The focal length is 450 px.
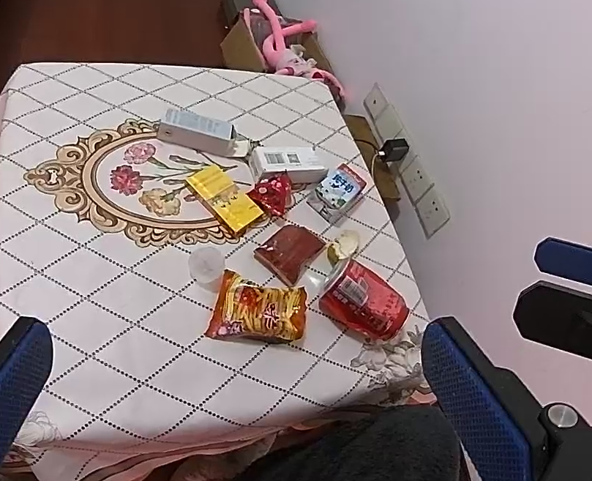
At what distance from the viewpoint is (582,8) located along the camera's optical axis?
24.55 inches

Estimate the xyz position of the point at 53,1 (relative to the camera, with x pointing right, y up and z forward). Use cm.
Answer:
(-88.5, 87.6, 131.4)

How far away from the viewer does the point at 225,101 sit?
70.8 cm

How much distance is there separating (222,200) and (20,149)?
28.7cm

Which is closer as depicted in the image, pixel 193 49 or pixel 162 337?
pixel 162 337

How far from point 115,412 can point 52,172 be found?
1.032ft

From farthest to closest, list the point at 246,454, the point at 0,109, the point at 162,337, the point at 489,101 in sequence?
the point at 489,101 > the point at 246,454 > the point at 0,109 > the point at 162,337

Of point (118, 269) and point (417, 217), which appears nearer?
point (118, 269)

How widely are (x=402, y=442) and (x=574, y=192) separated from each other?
57.2 centimetres

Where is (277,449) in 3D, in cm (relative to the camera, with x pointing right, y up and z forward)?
(-1.9, -31.1, 61.8)

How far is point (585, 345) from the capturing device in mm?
115

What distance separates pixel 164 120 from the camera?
1.942ft

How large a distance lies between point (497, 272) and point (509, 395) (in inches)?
35.63

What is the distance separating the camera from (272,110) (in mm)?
739

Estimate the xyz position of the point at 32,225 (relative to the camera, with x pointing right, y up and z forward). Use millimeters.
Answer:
(-310, 11, 469)

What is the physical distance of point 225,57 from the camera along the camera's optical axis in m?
1.365

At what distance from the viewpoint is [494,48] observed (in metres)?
0.829

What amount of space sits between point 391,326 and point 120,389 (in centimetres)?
32.2

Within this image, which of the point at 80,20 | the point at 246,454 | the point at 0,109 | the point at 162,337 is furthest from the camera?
the point at 80,20

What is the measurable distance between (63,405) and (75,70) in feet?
1.677

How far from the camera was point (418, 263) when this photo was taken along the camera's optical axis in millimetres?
1110

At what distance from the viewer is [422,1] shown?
98.3 cm

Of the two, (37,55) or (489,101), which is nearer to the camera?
(489,101)
